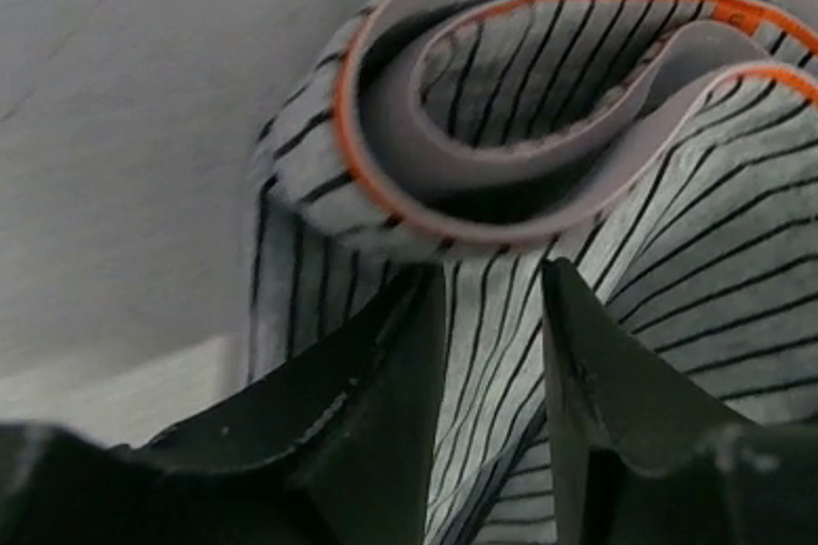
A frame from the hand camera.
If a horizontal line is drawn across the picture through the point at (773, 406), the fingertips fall above it.
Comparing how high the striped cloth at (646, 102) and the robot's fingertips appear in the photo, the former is higher.
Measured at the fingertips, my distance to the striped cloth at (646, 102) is 1.6 inches.
